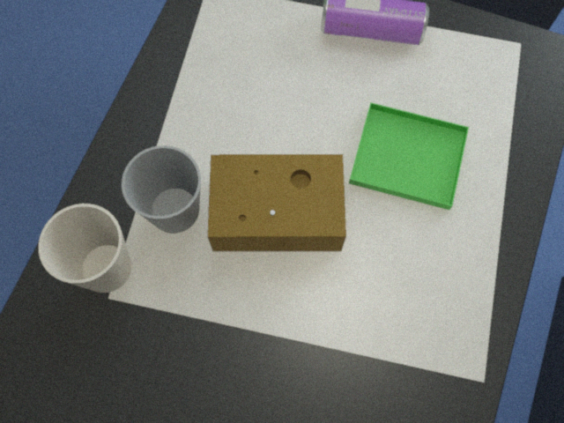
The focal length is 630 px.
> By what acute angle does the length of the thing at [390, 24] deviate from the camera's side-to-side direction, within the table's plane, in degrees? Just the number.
8
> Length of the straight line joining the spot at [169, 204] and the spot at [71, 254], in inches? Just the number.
5
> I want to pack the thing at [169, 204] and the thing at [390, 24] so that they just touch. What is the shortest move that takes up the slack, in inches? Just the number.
10
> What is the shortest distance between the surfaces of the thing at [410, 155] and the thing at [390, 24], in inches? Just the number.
4
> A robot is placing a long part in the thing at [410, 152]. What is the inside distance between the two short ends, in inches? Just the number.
5
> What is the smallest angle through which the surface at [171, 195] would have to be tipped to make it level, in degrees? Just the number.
0
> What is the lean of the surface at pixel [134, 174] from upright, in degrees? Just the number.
8
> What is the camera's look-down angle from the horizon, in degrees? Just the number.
70
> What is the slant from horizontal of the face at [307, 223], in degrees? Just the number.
0
